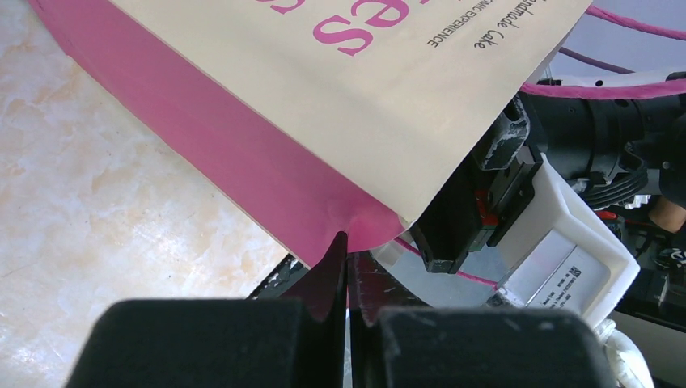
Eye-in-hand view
the paper bag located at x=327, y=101 distance from fingertips (cm) = 6
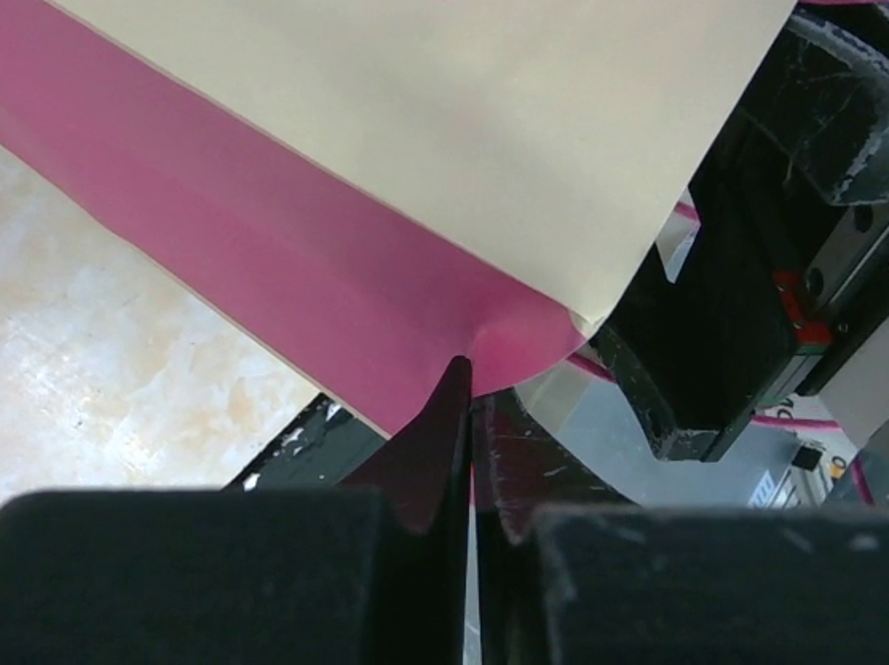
the paper bag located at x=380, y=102 distance from fingertips (cm) = 6
